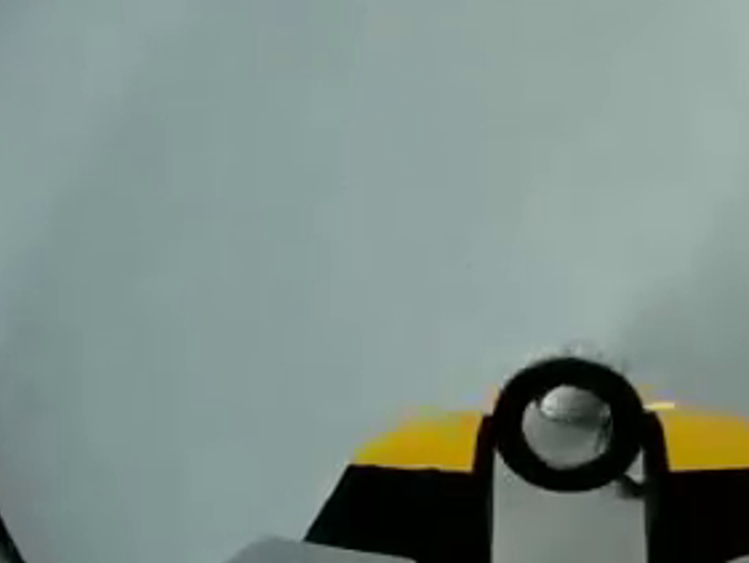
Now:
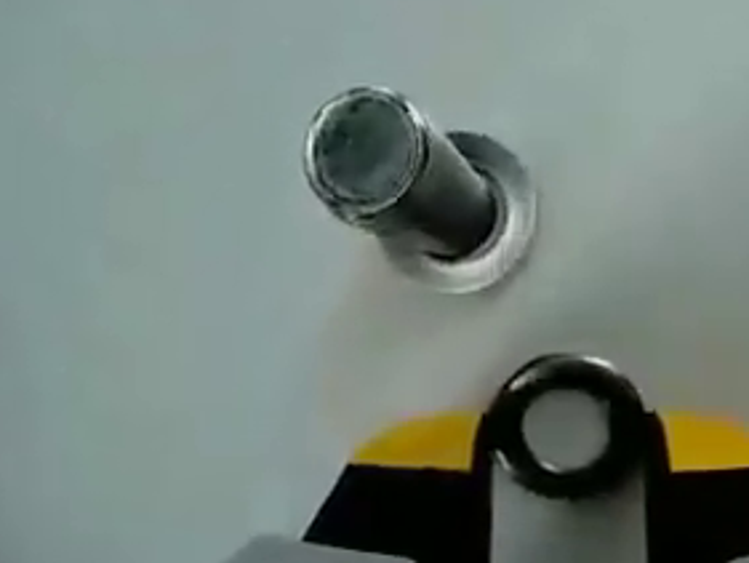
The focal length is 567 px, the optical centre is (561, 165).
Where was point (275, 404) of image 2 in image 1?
hidden
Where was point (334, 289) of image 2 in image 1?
hidden
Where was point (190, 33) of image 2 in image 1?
[345, 248]
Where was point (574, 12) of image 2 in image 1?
[648, 228]
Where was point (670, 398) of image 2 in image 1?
hidden
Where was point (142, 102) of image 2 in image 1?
[311, 303]
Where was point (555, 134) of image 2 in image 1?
[645, 319]
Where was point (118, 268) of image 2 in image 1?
[309, 430]
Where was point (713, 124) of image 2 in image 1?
out of view
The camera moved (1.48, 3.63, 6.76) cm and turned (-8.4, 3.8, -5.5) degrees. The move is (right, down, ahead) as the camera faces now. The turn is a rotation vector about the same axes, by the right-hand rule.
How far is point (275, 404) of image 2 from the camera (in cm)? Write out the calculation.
Same point in image 1: hidden, so can't triangulate
Depth ~ 12.8 cm
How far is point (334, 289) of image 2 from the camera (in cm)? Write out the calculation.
Same point in image 1: hidden, so can't triangulate
Depth ~ 13.5 cm
